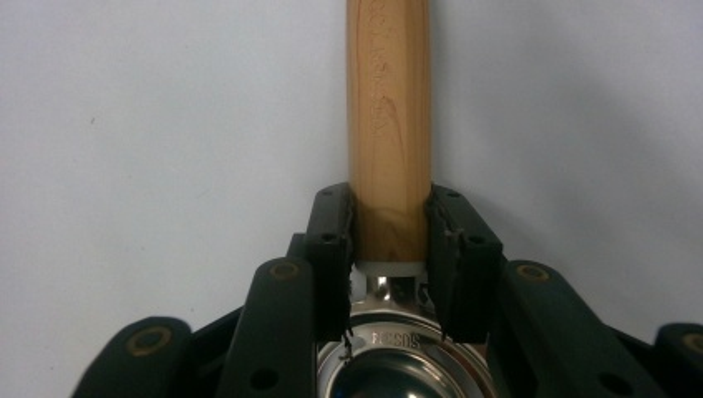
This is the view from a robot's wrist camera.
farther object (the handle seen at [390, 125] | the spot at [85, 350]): the spot at [85, 350]
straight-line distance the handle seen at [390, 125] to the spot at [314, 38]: 47 mm
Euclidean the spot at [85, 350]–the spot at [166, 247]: 53 mm
